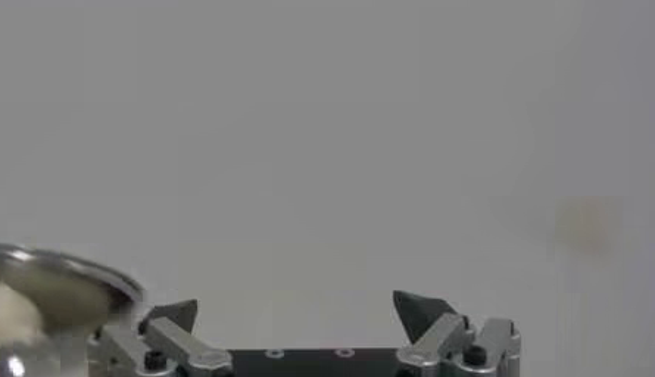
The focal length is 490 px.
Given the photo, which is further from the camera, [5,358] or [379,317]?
[379,317]

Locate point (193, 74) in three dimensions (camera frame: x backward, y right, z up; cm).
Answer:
(-67.8, -19.2, 16.3)

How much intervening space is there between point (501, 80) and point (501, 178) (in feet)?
0.411

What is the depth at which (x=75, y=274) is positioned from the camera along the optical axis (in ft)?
1.374

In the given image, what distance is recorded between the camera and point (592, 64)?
632mm

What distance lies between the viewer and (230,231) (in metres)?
0.655

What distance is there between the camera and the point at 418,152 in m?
0.642

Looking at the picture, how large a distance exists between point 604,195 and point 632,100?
0.119 metres

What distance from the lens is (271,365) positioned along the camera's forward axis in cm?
15.8

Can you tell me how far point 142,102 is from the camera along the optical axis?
2.239 feet

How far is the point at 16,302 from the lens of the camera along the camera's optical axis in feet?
1.277

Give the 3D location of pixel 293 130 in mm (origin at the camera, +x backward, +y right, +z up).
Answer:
(-658, -48, 79)

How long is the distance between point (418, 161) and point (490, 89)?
0.128 meters

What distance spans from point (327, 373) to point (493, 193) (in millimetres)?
521

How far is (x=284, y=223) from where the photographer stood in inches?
25.58

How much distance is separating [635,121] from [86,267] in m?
0.641

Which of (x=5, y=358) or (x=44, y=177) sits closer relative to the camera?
(x=5, y=358)

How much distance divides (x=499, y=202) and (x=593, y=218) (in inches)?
4.32

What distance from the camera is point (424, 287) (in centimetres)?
62.7

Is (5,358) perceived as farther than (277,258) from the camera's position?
No

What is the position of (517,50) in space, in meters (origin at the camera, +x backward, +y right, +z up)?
(-0.640, 0.237, 0.174)
